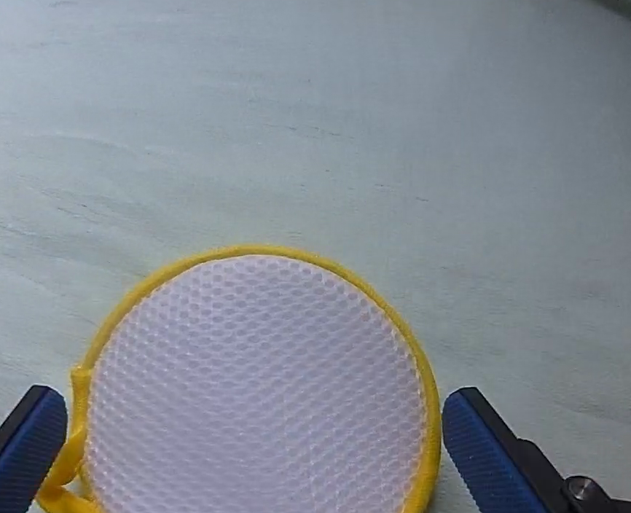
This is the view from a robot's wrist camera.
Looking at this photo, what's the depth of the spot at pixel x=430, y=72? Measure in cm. 21.4 cm
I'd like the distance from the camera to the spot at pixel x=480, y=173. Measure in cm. 18.3 cm
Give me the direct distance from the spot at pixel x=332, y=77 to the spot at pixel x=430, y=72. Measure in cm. 5.3 cm
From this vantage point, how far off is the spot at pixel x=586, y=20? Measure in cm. 27.0 cm
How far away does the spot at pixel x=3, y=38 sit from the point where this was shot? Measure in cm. 22.0 cm
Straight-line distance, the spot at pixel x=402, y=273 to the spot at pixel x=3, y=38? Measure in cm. 28.9 cm
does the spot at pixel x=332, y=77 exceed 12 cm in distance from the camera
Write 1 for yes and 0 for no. 1
